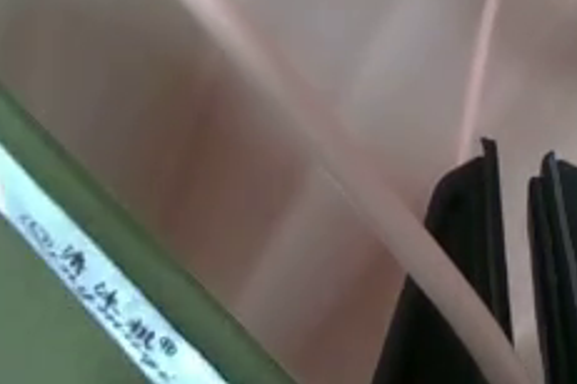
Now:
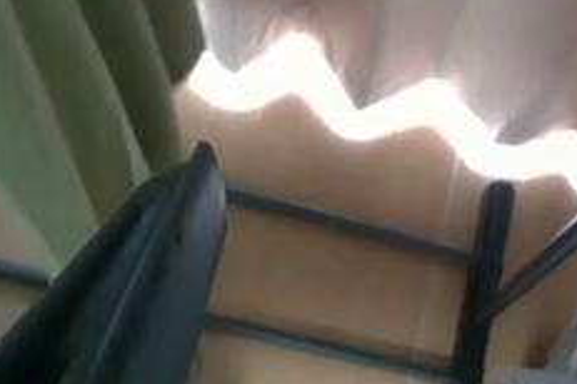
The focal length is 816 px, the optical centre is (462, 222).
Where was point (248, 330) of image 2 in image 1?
out of view
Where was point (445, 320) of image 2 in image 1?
out of view
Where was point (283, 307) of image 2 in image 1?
out of view
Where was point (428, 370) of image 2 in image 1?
out of view
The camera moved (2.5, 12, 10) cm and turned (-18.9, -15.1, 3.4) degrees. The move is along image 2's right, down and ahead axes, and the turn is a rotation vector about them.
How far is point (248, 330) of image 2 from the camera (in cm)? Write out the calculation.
Match in image 1: out of view, so can't triangulate
Estimated depth ≈ 96.8 cm
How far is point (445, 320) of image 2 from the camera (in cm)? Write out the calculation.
Match in image 1: out of view, so can't triangulate
Estimated depth ≈ 103.8 cm
